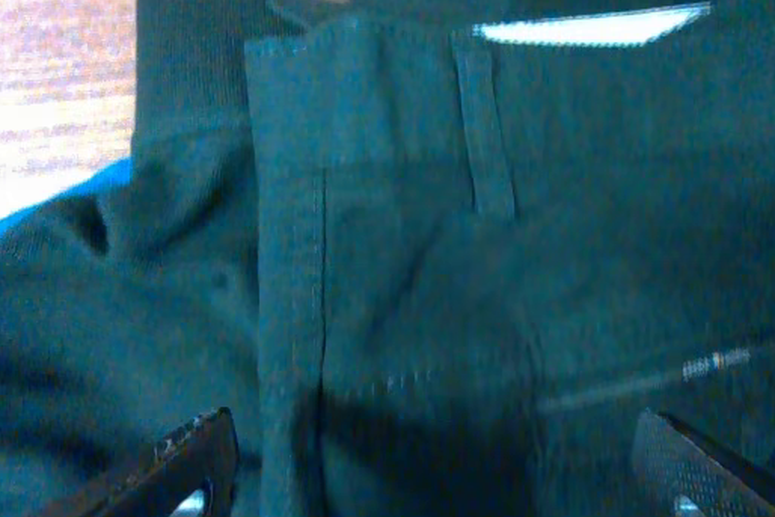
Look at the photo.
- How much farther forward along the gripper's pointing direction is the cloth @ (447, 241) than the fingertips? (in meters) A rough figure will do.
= 0.05
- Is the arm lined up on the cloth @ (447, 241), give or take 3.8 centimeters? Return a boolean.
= true
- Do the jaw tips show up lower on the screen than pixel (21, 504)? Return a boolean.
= false
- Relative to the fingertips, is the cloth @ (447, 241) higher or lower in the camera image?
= higher
